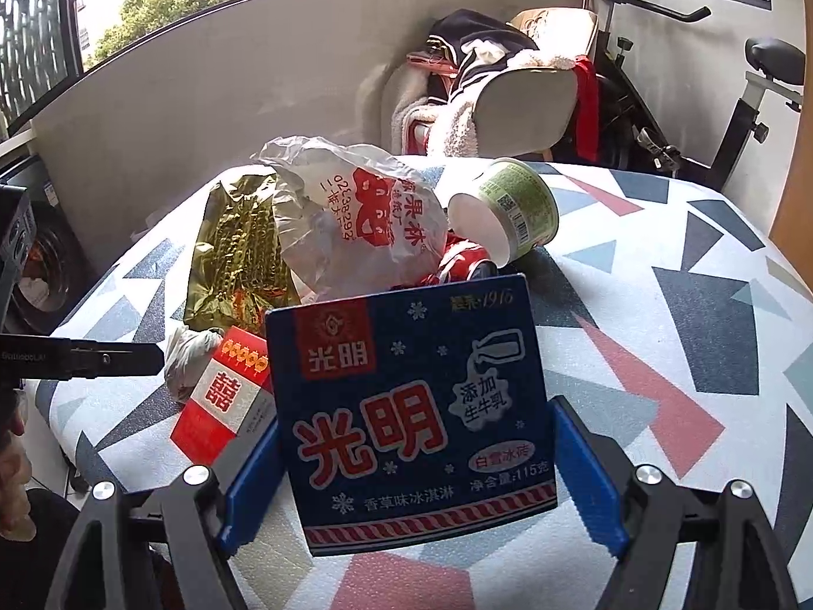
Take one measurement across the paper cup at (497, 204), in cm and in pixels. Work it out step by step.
True size: about 7.1 cm
Endpoints: (475, 179), (535, 247)
Size in the image = sqrt((535 - 475)^2 + (247 - 179)^2) = 91 px
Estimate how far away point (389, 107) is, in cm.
107.1
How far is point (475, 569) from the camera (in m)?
0.13
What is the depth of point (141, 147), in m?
0.89
